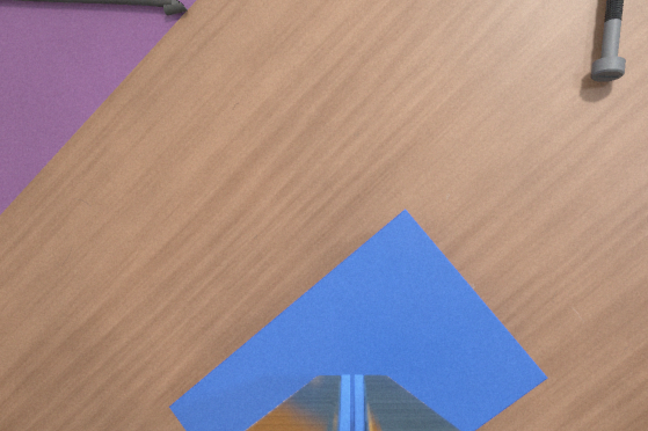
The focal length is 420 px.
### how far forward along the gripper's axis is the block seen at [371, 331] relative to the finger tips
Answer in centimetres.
2.5 centimetres

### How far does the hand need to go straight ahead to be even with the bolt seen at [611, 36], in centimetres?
6.9 centimetres

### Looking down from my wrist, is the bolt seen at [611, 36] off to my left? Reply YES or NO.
NO

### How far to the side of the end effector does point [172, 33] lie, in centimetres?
7.3 centimetres left

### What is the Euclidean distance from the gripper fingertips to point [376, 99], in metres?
0.105 metres

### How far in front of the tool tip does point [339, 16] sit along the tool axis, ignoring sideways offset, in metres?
0.097 metres

